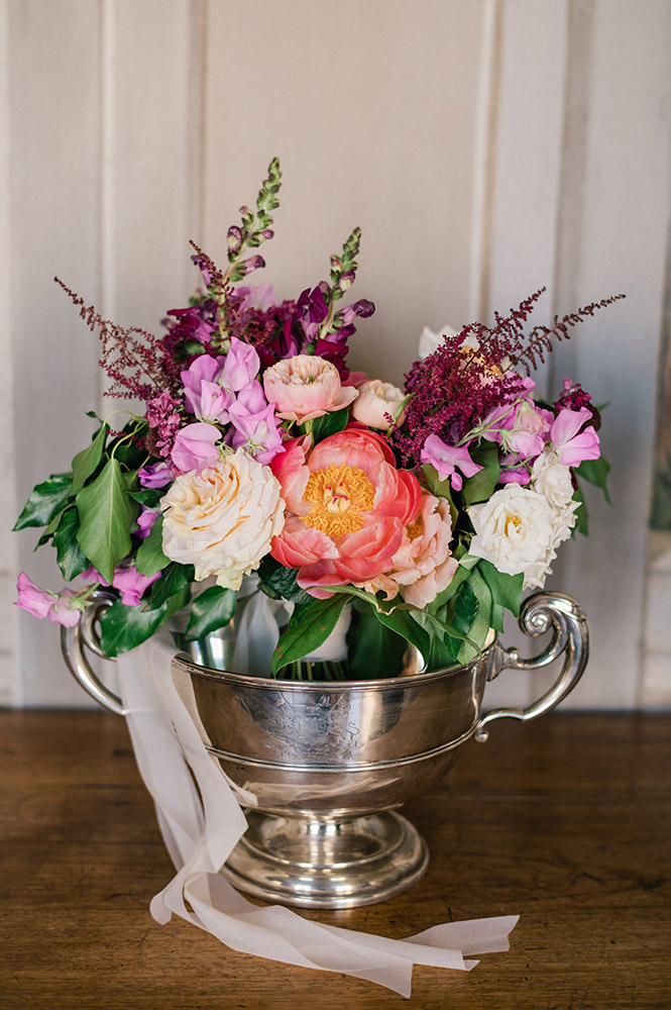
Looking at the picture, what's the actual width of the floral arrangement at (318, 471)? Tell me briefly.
Close to 0.373 m.
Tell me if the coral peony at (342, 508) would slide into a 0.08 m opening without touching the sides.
No.
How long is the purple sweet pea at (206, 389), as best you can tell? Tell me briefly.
About 0.044 m, I think.
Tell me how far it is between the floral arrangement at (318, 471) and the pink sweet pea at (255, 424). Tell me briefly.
approx 0.049 m
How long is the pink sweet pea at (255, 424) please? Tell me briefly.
0.050 m, roughly.
